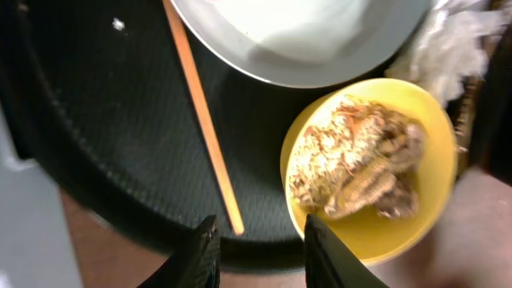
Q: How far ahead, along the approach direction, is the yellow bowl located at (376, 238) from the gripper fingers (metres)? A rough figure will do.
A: about 0.08 metres
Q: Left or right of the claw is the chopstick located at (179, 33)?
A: left
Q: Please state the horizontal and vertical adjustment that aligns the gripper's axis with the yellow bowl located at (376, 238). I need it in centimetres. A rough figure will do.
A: right by 8 centimetres, down by 9 centimetres
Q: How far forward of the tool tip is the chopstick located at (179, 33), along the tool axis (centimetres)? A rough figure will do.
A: about 11 centimetres
